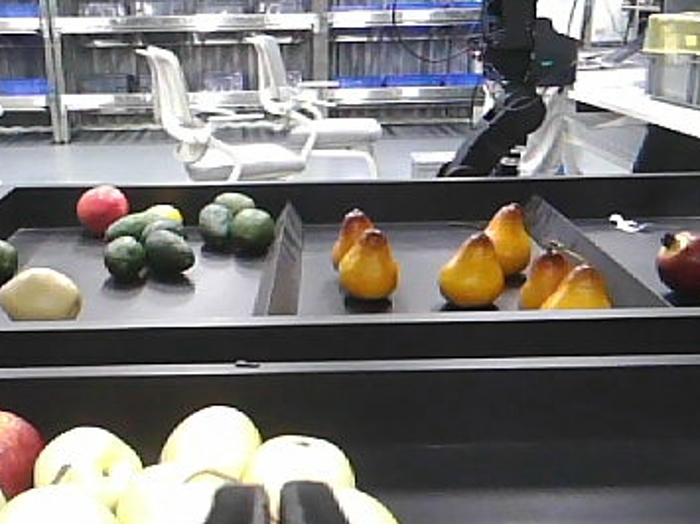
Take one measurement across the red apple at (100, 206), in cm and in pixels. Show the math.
Physical span ≈ 7.8 cm
Edges: (81, 223), (119, 191)
Span in the image = √((119 - 81)² + (223 - 191)²) = 50 px
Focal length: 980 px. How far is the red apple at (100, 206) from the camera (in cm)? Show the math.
Distance from the camera = focal length × physical span / span in the image = 980 × 7.8 / 50 = 152.9 cm
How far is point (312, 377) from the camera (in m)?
0.82
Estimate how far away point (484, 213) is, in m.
1.61
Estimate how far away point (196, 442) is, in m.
0.70
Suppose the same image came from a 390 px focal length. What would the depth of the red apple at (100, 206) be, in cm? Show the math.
Distance from the camera = focal length × physical span / span in the image = 390 × 7.8 / 50 = 60.8 cm
